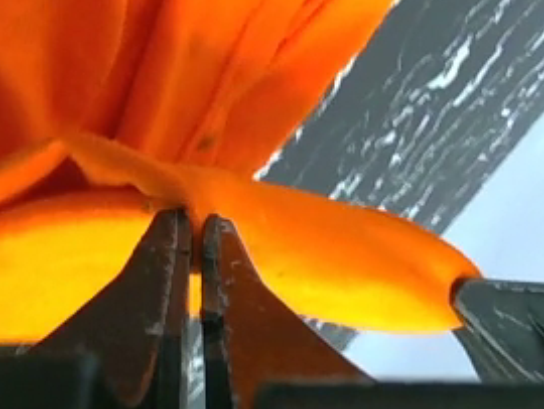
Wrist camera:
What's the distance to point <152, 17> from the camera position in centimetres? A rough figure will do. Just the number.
28
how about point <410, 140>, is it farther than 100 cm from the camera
no
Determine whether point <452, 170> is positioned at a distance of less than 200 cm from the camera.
yes
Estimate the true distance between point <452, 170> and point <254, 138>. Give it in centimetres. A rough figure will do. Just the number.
33
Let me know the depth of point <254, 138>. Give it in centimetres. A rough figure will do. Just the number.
37
